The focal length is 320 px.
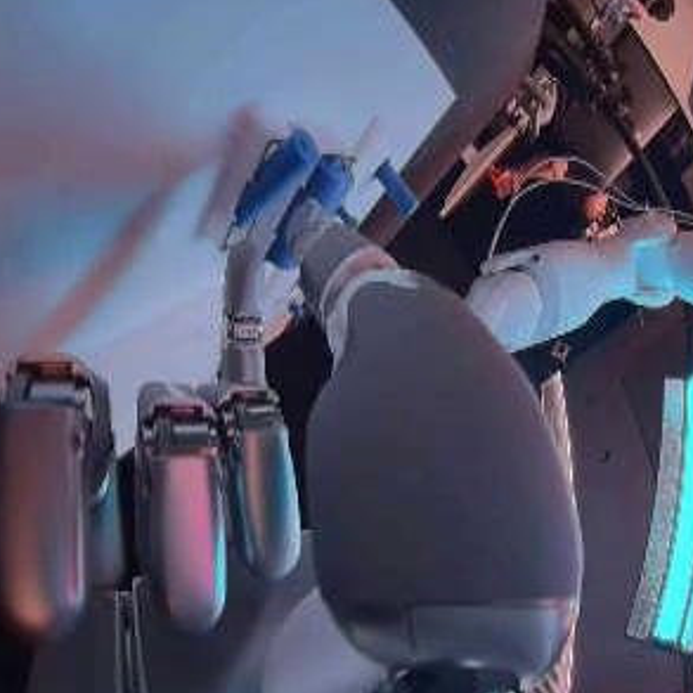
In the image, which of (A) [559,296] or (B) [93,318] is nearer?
(B) [93,318]

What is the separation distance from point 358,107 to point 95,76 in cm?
15.6

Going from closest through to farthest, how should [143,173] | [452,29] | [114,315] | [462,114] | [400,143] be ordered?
[143,173] < [114,315] < [452,29] < [400,143] < [462,114]

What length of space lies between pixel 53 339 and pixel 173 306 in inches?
3.17

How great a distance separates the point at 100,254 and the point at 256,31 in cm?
9.2

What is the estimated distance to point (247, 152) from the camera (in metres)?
0.13

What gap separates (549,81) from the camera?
3.377 ft

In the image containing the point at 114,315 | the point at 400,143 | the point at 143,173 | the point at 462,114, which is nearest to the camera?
the point at 143,173

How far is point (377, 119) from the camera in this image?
208mm

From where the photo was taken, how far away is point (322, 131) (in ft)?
0.56

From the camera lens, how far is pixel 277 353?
2.001 ft

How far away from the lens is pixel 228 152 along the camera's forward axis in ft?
0.41

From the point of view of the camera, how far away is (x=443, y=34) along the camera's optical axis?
0.19 meters

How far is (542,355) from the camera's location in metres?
2.74

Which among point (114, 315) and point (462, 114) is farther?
point (462, 114)

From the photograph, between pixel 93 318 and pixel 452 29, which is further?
pixel 452 29

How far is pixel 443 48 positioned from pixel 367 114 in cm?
8.7

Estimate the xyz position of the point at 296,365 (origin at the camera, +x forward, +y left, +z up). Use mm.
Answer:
(643, 101, -31)

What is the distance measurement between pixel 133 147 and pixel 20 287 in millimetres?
59

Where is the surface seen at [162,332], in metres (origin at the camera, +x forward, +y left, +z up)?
(0.187, 0.121, 0.008)

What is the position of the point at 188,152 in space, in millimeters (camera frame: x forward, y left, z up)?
(105, 60, 62)

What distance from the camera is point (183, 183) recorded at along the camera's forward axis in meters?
0.12

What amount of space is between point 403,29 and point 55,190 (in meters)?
0.18
